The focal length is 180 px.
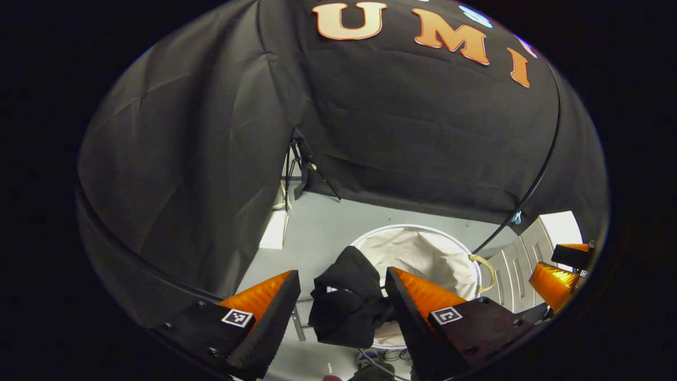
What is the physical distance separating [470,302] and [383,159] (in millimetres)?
788

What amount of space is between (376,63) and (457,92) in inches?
13.48

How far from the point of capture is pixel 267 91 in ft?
2.087

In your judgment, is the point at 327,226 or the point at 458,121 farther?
the point at 327,226

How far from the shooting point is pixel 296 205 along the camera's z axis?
3.024 feet

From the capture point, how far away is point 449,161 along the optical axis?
2.254 feet

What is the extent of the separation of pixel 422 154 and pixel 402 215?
34.7 cm

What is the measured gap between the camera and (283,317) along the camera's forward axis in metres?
0.085

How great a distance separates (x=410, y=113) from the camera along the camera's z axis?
0.620 metres

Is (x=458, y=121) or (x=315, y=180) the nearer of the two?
(x=458, y=121)

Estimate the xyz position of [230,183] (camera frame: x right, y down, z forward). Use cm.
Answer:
(-47.6, -4.0, 68.0)

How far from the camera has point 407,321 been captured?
0.072 meters

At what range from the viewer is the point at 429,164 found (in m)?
0.736

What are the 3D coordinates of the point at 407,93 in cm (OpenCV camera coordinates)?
(26.9, -43.4, 56.9)

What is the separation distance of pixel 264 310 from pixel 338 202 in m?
0.841

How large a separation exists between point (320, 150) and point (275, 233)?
0.525 metres

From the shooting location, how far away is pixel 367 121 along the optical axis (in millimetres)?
706

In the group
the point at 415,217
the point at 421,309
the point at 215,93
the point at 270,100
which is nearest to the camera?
the point at 421,309

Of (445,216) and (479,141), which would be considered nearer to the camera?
(479,141)

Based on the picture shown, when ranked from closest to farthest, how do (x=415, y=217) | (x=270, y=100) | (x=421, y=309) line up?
(x=421, y=309)
(x=270, y=100)
(x=415, y=217)

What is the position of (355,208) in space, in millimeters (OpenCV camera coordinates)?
(85, 104, 883)

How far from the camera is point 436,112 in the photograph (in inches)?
22.58

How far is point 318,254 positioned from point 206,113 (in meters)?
0.831
